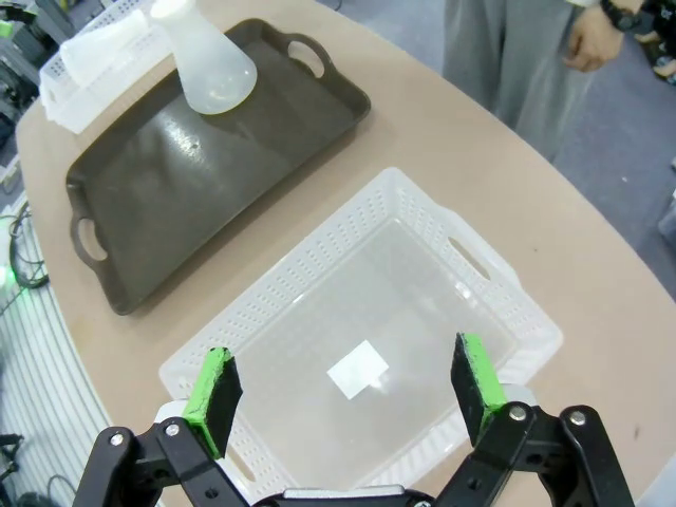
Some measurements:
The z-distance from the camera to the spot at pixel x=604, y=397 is 31.3 centimeters.
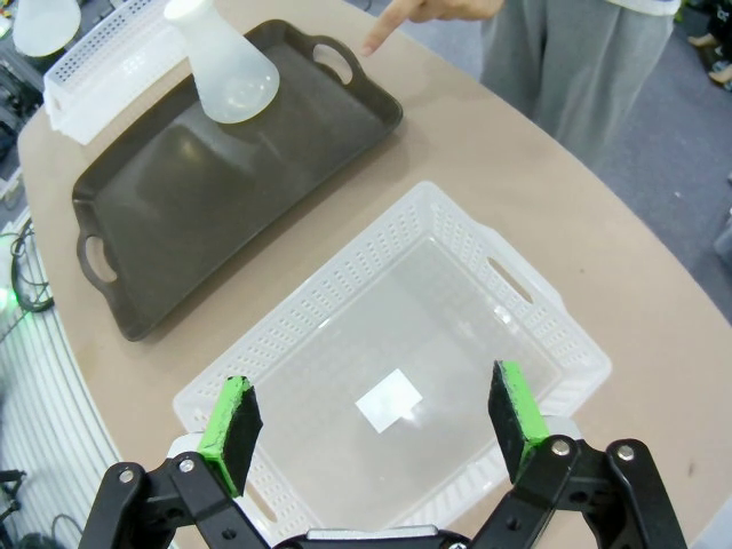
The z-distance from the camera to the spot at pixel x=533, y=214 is 39.0 centimeters.
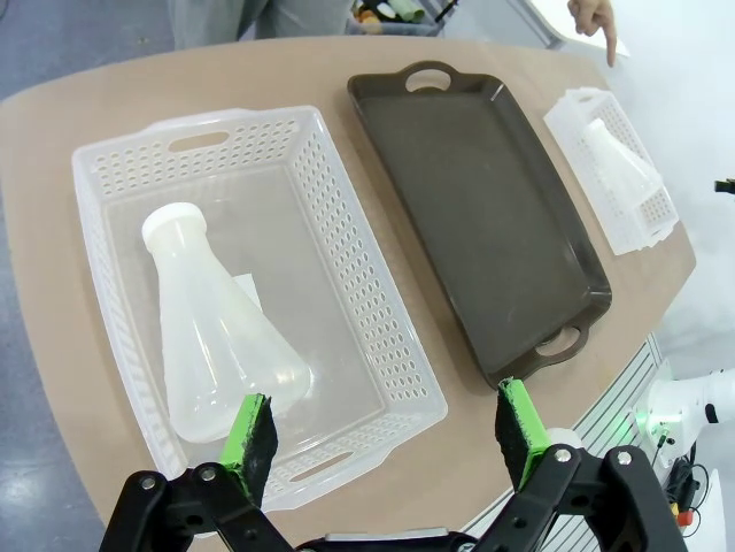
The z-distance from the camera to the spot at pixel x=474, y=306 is 44.3 centimeters.
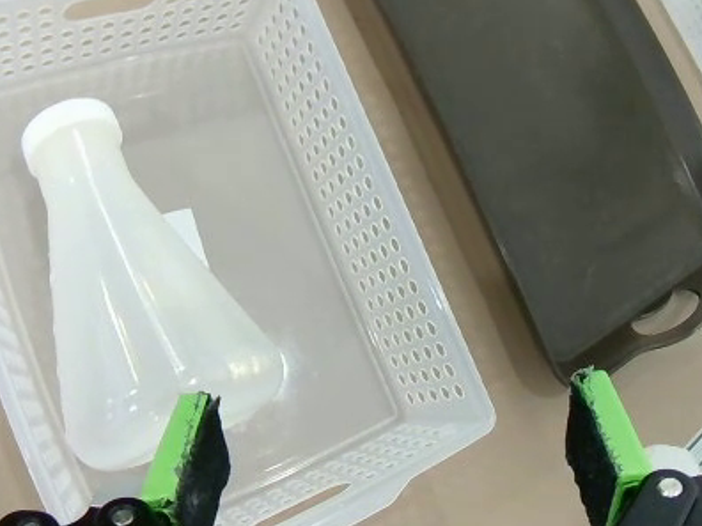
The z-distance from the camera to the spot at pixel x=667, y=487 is 9.0 centimeters.
